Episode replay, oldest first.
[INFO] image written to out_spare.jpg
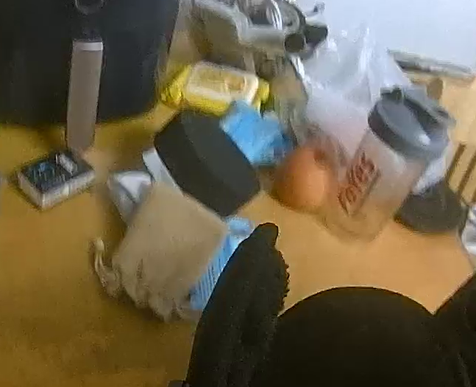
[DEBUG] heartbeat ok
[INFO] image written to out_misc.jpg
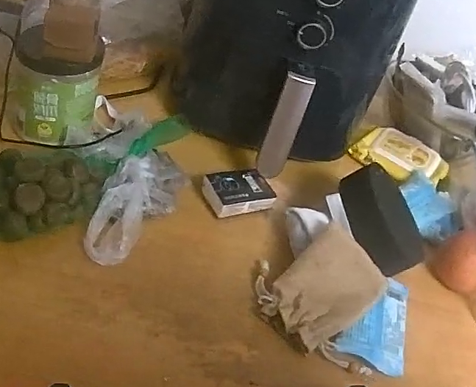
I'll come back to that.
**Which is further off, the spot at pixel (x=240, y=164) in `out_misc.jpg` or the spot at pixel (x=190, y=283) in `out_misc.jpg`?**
the spot at pixel (x=240, y=164) in `out_misc.jpg`

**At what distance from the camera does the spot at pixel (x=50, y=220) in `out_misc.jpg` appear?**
0.49 meters

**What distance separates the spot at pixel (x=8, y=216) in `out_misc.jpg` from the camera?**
0.47 meters

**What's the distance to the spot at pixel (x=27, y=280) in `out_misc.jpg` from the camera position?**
0.46 meters

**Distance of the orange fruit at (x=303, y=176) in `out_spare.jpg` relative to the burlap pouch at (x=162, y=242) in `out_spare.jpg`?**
0.20 meters

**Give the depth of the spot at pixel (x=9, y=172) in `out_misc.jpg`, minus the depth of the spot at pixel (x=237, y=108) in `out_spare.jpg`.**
-0.21 meters

